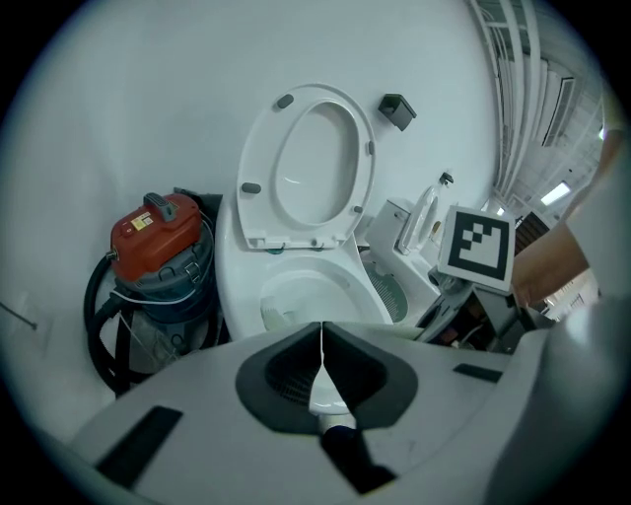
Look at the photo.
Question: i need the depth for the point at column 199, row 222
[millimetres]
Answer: 370 mm

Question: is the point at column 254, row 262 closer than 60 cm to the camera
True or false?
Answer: true

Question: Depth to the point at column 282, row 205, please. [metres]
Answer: 0.32 m

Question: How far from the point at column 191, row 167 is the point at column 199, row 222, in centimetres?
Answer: 27 cm

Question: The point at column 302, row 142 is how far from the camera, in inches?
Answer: 11 in

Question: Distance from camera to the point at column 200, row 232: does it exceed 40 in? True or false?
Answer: false

